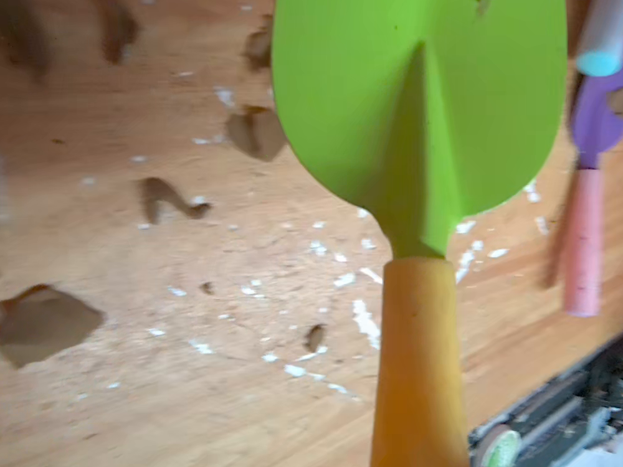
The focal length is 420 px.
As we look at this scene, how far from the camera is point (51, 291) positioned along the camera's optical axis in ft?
0.538

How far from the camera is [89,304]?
170mm

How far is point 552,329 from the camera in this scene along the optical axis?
0.320 m

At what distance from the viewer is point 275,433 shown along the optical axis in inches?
8.62

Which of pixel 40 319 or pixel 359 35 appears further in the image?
pixel 40 319

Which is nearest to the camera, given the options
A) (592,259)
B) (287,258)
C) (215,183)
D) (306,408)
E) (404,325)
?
(404,325)

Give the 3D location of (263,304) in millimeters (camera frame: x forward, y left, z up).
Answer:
(198, 19, -30)

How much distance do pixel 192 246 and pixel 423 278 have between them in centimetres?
11.4

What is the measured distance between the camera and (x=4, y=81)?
0.482ft

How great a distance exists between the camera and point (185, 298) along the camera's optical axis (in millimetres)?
184

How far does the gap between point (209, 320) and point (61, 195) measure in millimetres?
66

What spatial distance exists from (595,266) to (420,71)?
0.832 feet

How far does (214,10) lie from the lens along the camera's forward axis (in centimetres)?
16.3

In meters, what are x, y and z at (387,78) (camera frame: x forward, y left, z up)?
(0.100, -0.019, 0.034)

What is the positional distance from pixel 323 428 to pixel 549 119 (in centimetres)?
19.3

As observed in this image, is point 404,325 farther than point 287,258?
No

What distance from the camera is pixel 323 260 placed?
0.676ft

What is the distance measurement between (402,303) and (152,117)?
116mm

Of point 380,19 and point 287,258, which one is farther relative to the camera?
point 287,258

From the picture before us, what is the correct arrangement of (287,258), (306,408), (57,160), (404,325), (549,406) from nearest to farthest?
(404,325) → (57,160) → (287,258) → (306,408) → (549,406)

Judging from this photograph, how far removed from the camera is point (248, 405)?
20.8 centimetres

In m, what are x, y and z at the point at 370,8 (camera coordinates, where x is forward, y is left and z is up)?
(0.096, -0.014, 0.047)

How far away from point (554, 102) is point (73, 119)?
14.5cm
